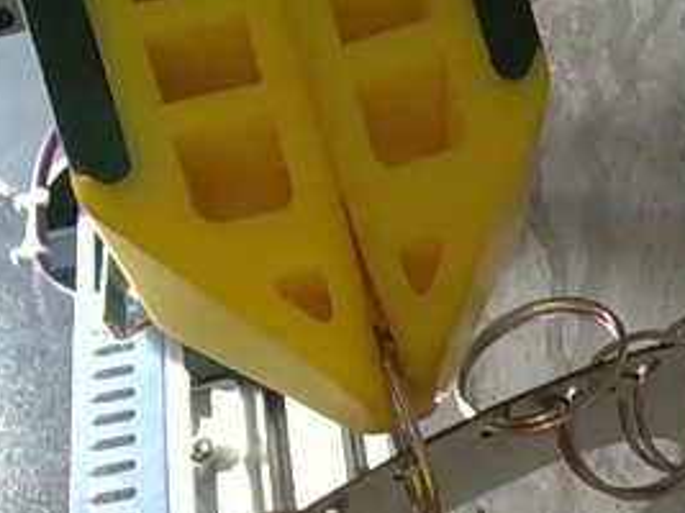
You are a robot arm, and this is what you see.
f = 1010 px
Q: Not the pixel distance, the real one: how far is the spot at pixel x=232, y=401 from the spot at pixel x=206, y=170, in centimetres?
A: Roughly 32.1 centimetres.
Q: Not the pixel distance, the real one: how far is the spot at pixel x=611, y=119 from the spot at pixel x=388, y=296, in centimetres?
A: Roughly 38.3 centimetres.
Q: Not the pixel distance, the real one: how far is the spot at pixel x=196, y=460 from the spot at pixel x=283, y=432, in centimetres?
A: Roughly 3.5 centimetres.
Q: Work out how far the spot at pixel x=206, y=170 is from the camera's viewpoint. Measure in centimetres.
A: The depth is 10.6 centimetres.
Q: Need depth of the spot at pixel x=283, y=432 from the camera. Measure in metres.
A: It's about 0.410 metres away.
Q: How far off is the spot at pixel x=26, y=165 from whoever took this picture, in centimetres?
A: The depth is 50.7 centimetres.
